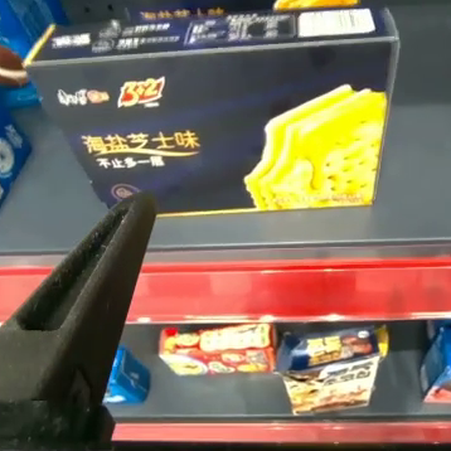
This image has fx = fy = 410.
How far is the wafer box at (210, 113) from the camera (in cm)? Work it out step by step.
Actual span ≈ 15.5 cm
Endpoints: (56, 122), (387, 104)
Span in the image = √((387 − 56)² + (122 − 104)²) = 331 px
Distance = focal length × actual span / span in the image = 410 × 15.5 / 331 = 19.2 cm
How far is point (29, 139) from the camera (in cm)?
29.8
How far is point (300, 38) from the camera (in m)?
0.170
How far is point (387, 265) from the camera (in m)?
0.226
